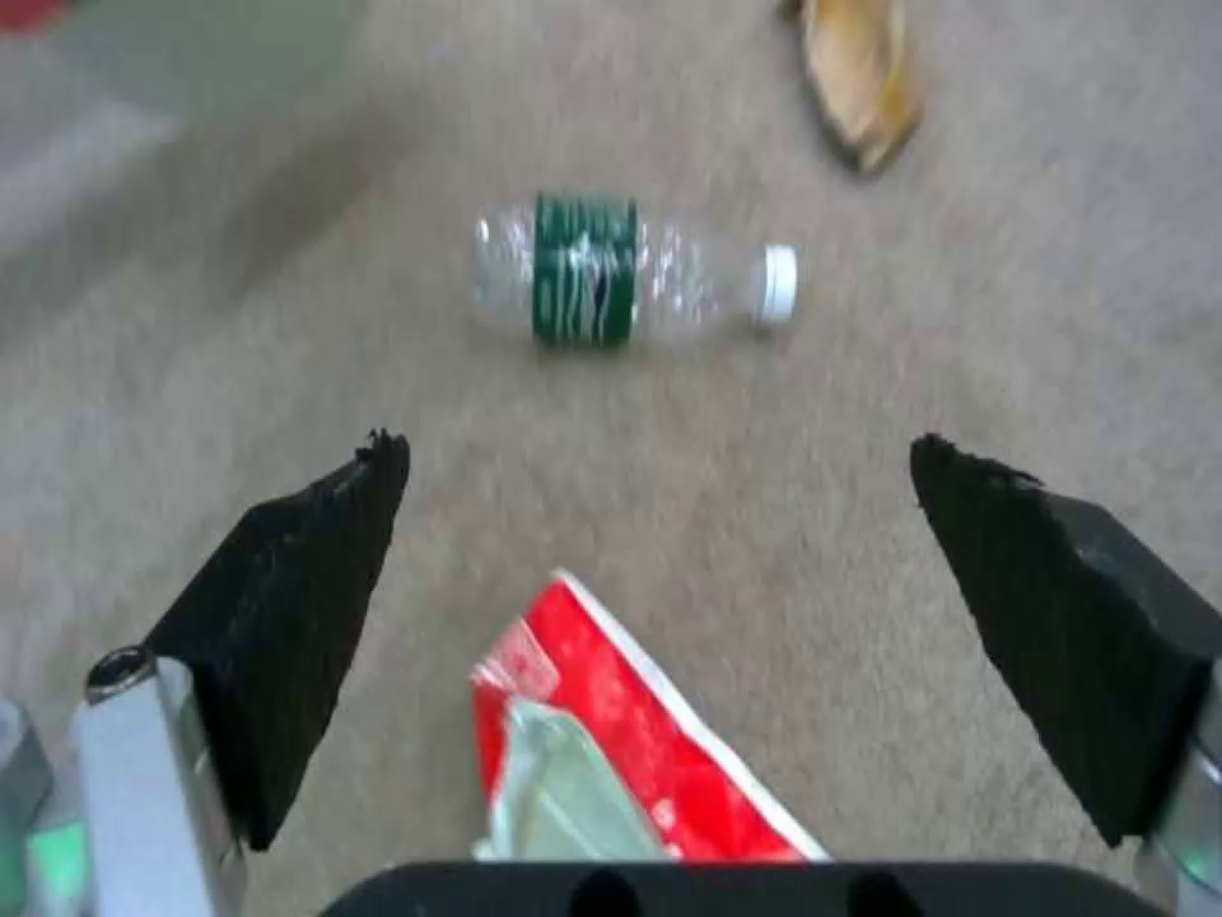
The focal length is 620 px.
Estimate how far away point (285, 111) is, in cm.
47.9
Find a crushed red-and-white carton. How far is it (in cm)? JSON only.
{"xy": [570, 692], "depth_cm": 24.9}
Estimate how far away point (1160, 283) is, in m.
0.409
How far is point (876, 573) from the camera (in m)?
0.311
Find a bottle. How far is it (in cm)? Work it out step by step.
Position in the image: (574, 271)
Opposite edges: (474, 261), (795, 293)
Apparent span = sqrt((795 - 474)**2 + (293 - 261)**2) = 323 px
True span ~ 18.1 cm
Distance = focal length * true span / apparent span = 620 * 18.1 / 323 = 34.7 cm
